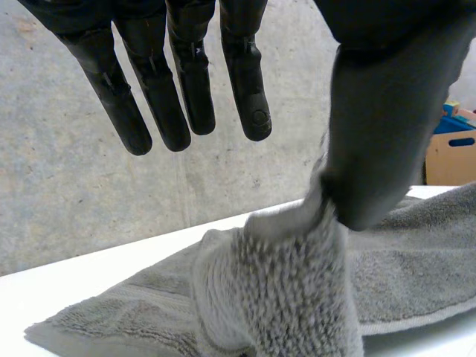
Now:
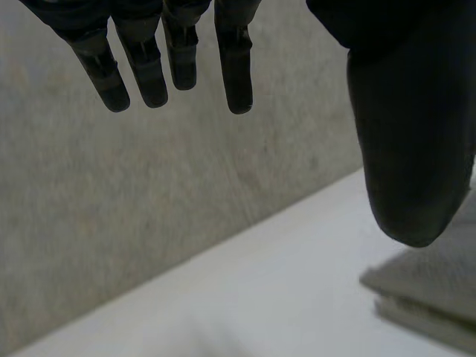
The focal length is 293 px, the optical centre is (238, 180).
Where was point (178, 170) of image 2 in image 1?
[129, 154]
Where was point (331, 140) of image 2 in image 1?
[276, 167]
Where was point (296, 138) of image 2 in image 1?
[247, 157]
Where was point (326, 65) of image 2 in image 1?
[286, 102]
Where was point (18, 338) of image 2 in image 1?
out of view
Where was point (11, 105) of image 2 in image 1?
out of view
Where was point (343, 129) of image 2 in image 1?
[288, 160]
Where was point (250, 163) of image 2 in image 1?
[200, 167]
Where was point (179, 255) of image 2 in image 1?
[106, 239]
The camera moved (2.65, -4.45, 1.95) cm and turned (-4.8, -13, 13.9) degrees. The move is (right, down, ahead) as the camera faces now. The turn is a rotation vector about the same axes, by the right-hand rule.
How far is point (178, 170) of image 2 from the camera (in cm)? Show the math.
Match in image 1: (129, 154)
Lens distortion: small
With the camera's turn undone = (129, 154) rotated by (4.8, 13, -13.9) degrees = (193, 149)
Disparity in y = 149 - 170 = -21 px
Pixels from centre = 149 - 180 = -31 px
Depth = (focal length · move down - pixels from centre · move ahead) / disparity = (293 · (-4.45) - (-31) · 1.95) / (-21) = (-1303.85 - (-60.45)) / (-21) = -1243.4 / (-21) = 59.2 cm
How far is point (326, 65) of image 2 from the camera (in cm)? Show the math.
Match in image 1: (286, 102)
Lens distortion: small
With the camera's turn undone = (286, 102) rotated by (4.8, 13, -13.9) degrees = (334, 51)
Disparity in y = 51 - 65 = -14 px
Pixels from centre = 51 - 180 = -129 px
Depth = (focal length · move down - pixels from centre · move ahead) / disparity = (293 · (-4.45) - (-129) · 1.95) / (-14) = (-1303.85 - (-251.55)) / (-14) = -1052.3 / (-14) = 75.2 cm
